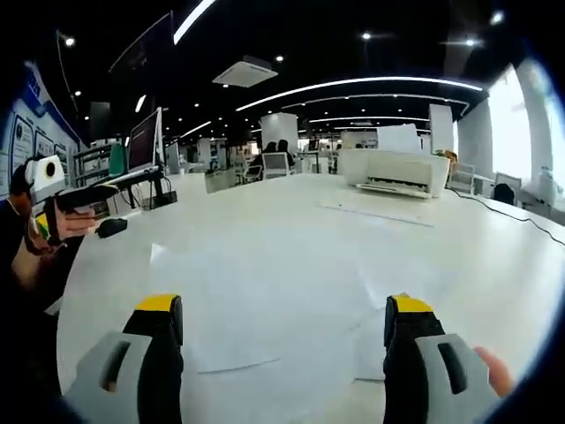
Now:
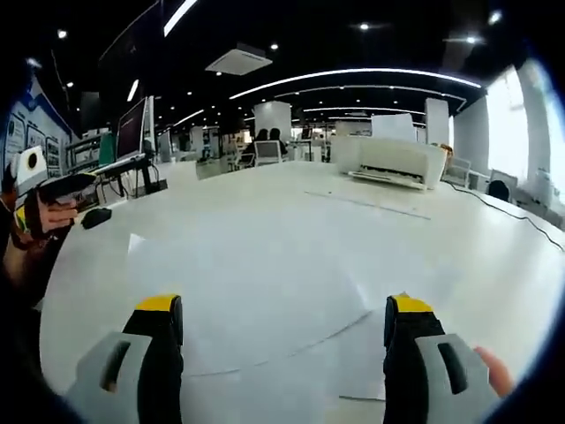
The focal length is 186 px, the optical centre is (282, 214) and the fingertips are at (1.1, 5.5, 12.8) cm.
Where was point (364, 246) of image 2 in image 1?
[371, 253]
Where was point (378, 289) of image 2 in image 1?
[384, 290]
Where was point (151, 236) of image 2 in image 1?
[166, 245]
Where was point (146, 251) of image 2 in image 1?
[162, 259]
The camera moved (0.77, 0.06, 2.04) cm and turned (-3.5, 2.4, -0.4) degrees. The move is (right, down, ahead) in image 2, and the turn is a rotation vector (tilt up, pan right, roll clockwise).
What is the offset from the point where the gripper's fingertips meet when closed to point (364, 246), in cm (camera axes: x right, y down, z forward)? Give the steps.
Match in image 1: (371, 253)
Lens distortion: small
With the camera's turn undone = (371, 253) rotated by (3.5, -2.4, 0.4) degrees = (360, 241)
Disparity in y = 241 - 246 = -5 px, too small to triangulate
Estimated depth ≈ 21.2 cm
Right of the camera ≈ 10.0 cm
Down from the camera ≈ 3.9 cm
Offset = (right, down, depth) - fingertips = (10.0, 3.9, 21.2) - (1.1, 5.5, 12.8) = (8.9, -1.6, 8.4) cm
If I closed now, would that point be between the fingertips? no
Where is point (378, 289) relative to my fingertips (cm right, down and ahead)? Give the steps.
Match in image 1: (384, 290)
Lens distortion: too large to triangulate
Estimated depth ≈ 14.3 cm
Right of the camera ≈ 8.7 cm
Down from the camera ≈ 6.8 cm
Offset = (right, down, depth) - fingertips = (8.7, 6.8, 14.3) - (1.1, 5.5, 12.8) = (7.6, 1.3, 1.5) cm
If I closed now, would that point be between the fingertips? no
